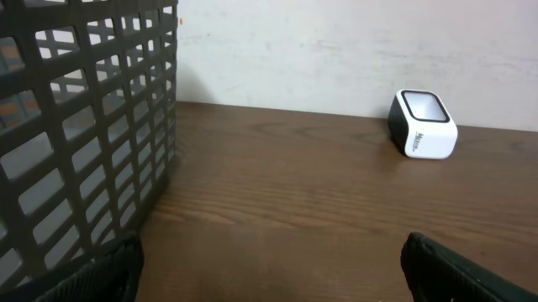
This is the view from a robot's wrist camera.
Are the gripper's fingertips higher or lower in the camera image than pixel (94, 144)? lower
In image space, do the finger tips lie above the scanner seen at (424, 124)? no
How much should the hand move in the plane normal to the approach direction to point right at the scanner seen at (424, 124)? right: 255 millimetres, then down: 86 millimetres
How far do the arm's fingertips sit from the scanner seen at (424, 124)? about 448 millimetres
